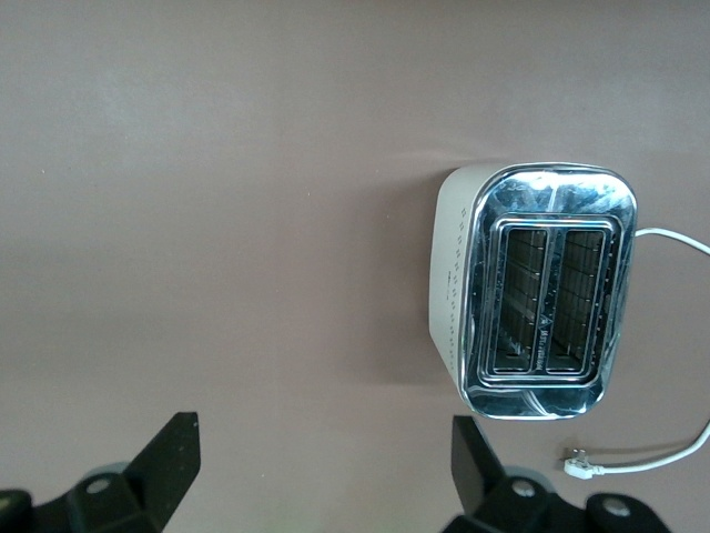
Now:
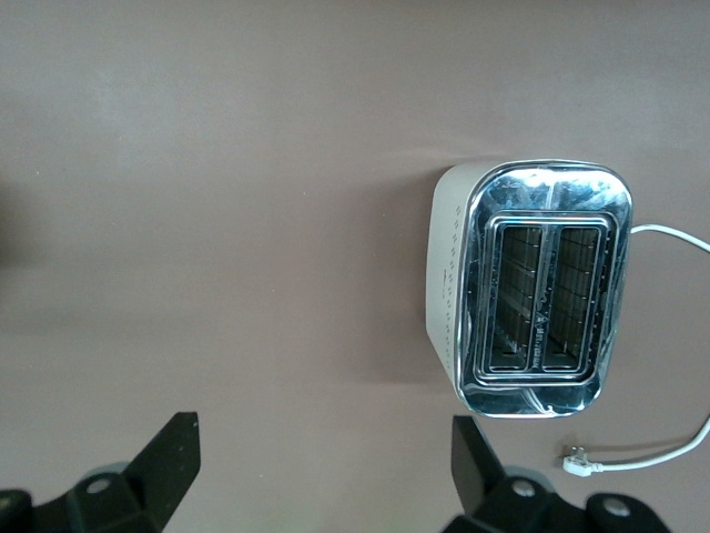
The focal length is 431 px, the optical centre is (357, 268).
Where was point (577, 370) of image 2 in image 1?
[580, 372]
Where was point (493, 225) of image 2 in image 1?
[498, 228]
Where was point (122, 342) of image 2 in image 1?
[125, 341]
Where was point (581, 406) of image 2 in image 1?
[584, 409]
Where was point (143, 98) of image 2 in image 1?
[149, 97]
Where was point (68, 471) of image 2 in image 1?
[70, 469]
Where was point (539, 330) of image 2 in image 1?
[543, 332]
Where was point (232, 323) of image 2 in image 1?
[235, 323]
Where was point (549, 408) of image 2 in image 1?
[552, 410]
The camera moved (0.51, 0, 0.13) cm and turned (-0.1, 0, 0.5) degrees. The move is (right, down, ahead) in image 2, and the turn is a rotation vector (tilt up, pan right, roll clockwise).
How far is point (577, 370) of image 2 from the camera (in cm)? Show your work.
Match in image 1: (580, 372)
Lens distortion: small
With the camera's turn undone = (580, 372) rotated by (0.1, 0, -0.5) degrees = (581, 369)
Parallax in x = 581 − 577 = 4 px, too small to triangulate
Depth ≈ 41.1 cm
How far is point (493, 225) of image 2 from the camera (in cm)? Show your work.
Match in image 1: (498, 228)
Lens distortion: small
With the camera's turn undone = (498, 228) rotated by (0.1, 0, -0.5) degrees = (498, 226)
Parallax in x = 498 − 493 = 5 px, too small to triangulate
Depth ≈ 37.3 cm
